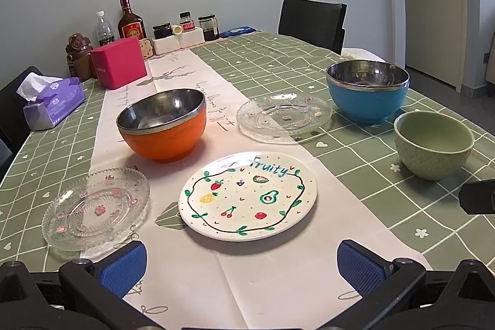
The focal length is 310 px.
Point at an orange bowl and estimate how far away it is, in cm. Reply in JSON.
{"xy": [163, 128], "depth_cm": 36.7}
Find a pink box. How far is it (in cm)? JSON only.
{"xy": [119, 62], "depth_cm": 77.0}
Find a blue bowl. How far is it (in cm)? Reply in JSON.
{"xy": [368, 95], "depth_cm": 38.2}
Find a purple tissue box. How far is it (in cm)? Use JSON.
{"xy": [52, 101], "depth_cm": 63.7}
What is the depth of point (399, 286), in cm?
7.7
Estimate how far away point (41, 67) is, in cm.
99.5
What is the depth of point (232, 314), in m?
0.22
